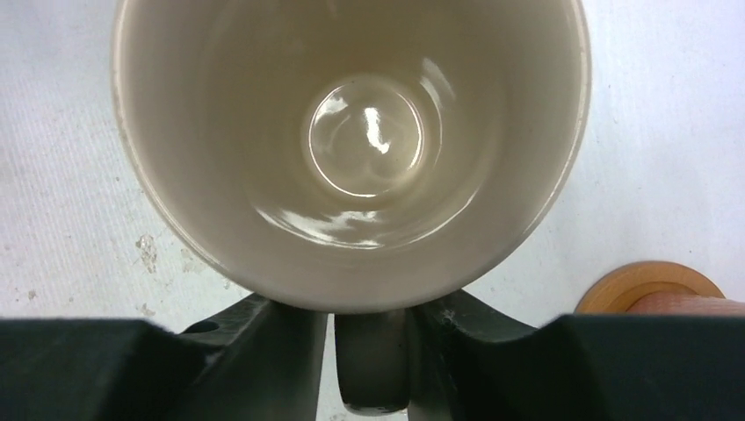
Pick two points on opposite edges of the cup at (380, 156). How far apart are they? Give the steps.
Real size: about 9.3 cm
Edge pixels: (129, 156), (575, 156)
Size in the image = 575 - 129 = 446 px
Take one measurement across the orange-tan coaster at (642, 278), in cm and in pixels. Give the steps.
Real size: about 6.3 cm
Edge pixels: (586, 293), (705, 276)
Size in the image = sqrt((705 - 586)^2 + (293 - 276)^2) = 120 px
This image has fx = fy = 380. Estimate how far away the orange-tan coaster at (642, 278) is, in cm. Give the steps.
Depth = focal length * real size / size in the image = 380 * 6.3 / 120 = 19.9 cm
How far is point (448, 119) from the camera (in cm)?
12.2
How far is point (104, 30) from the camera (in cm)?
20.4
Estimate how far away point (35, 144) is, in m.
0.211
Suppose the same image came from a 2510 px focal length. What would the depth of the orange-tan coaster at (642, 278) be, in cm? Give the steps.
Depth = focal length * real size / size in the image = 2510 * 6.3 / 120 = 131.8 cm
